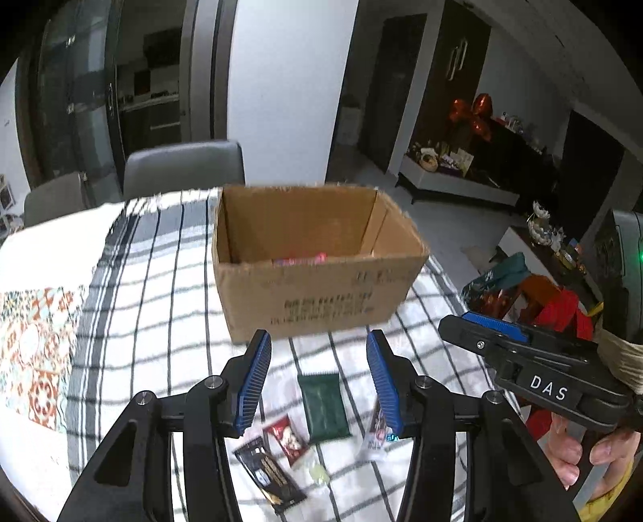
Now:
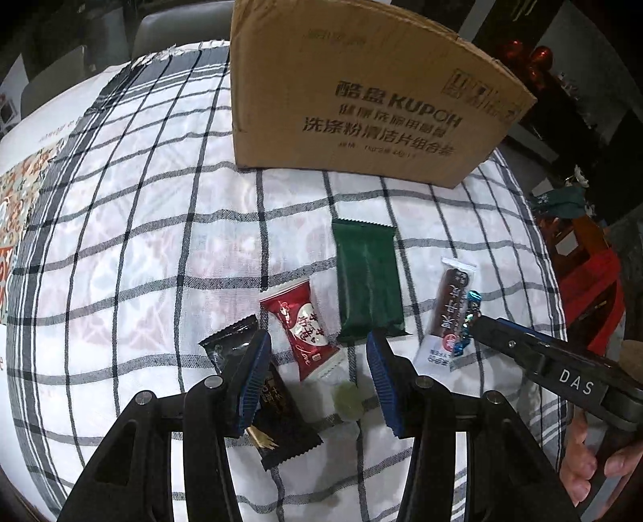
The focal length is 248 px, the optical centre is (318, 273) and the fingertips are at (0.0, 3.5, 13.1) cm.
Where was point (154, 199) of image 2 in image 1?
[183, 365]
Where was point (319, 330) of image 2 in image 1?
[296, 440]
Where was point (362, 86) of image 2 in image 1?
[299, 299]
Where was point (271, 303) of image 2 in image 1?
[268, 429]
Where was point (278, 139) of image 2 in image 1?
[256, 329]
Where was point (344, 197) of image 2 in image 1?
[305, 356]
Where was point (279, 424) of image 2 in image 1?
[282, 490]
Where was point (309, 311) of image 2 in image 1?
[289, 431]
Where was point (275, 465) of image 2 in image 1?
[282, 512]
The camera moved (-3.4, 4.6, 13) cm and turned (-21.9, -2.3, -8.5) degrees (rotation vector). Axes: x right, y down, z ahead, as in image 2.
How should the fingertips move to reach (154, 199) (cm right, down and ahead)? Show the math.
Same point in image 1: (183, 365)
Lens distortion: too large to triangulate
Depth ≈ 17.0 cm
Right of the camera ≈ -13.9 cm
Down from the camera ≈ -6.2 cm
Offset = (right, down, depth) - fingertips = (-13.9, -6.2, 17.0) - (0.0, 3.5, 13.1) = (-13.9, -9.7, 3.9) cm
Would the fingertips close on that exact spot? no
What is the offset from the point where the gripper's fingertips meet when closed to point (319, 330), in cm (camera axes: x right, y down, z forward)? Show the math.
Same point in image 1: (296, 440)
Lens distortion: too large to triangulate
Depth ≈ 14.5 cm
Right of the camera = (x - centre x) * depth / focal length = (319 - 318) * 14.5 / 248 = 0.1 cm
Down from the camera = (y - centre y) * depth / focal length = (330 - 273) * 14.5 / 248 = 3.3 cm
Offset = (right, down, depth) - fingertips = (0.1, 3.3, 14.5) - (0.0, 3.5, 13.1) = (0.1, -0.2, 1.4) cm
Would the fingertips close on that exact spot? maybe
